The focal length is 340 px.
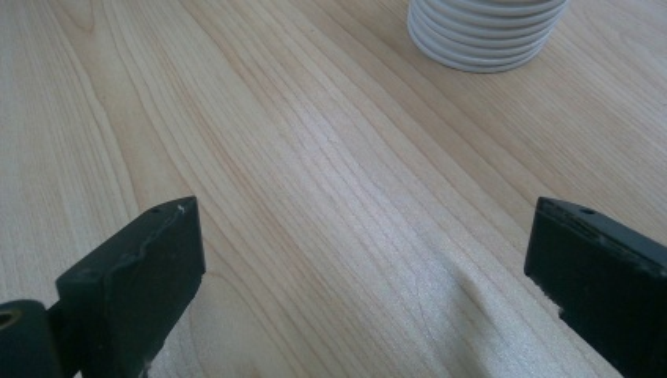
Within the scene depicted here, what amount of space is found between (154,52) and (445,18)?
0.153 meters

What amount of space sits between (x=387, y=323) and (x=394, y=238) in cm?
3.1

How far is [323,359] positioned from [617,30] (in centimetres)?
21.7

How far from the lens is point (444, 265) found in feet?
0.411

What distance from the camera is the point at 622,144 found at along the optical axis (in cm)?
14.6

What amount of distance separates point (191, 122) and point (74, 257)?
7.4 centimetres

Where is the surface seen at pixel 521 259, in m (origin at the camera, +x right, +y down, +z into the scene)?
(0.069, 0.026, 0.125)

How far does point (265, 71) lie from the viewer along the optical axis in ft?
0.578

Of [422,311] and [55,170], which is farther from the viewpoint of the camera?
[55,170]

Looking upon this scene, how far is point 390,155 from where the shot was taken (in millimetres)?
149

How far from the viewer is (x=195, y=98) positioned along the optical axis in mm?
170

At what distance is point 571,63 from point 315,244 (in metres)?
0.156

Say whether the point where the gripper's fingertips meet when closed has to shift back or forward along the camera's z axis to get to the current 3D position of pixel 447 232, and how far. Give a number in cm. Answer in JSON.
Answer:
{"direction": "forward", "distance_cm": 1.9}

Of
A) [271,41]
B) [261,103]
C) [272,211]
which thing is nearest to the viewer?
[272,211]

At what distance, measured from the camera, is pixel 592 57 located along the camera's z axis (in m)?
0.170

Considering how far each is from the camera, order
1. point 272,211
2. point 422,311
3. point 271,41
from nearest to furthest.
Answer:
point 422,311 → point 272,211 → point 271,41

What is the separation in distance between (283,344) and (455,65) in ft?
0.481

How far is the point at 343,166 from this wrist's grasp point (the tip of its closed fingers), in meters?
0.038

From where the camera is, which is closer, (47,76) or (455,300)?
(455,300)

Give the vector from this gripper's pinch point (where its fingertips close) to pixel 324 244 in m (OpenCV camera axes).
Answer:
(-0.012, 0.015, 0.019)

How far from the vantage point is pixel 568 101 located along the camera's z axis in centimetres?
15.8

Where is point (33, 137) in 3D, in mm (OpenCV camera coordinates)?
(-144, -24, 164)

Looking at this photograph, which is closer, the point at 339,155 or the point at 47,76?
the point at 339,155

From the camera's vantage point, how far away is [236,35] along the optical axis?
0.626ft

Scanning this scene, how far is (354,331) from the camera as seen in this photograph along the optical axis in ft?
0.381

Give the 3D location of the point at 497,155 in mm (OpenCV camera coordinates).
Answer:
(71, -14, 146)

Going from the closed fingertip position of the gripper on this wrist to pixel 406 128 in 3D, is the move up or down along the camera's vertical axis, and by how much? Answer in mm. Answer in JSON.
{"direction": "up", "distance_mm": 34}
